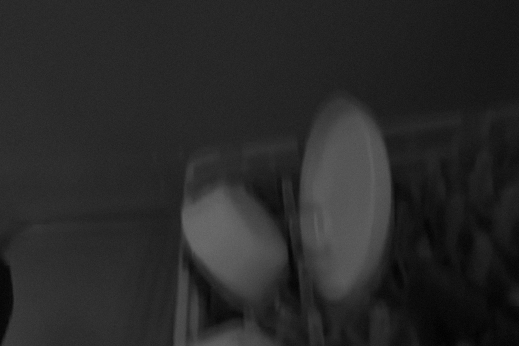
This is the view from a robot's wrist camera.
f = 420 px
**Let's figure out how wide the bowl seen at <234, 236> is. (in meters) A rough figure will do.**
Width-wise, the bowl seen at <234, 236> comes in at 0.11 m.

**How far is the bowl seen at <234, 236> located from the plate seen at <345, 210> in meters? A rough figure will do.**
Straight-line distance, the bowl seen at <234, 236> to the plate seen at <345, 210>: 0.12 m.

